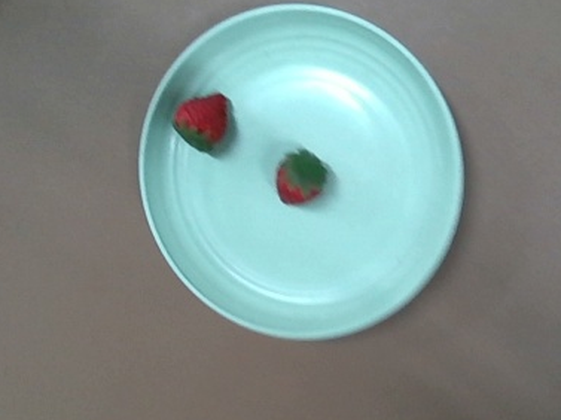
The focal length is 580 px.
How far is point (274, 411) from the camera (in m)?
0.410
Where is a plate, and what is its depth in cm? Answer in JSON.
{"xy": [316, 79], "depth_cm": 35.0}
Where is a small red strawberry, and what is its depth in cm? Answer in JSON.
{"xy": [302, 175], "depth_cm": 34.0}
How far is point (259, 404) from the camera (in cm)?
41.1
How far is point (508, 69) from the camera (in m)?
0.332
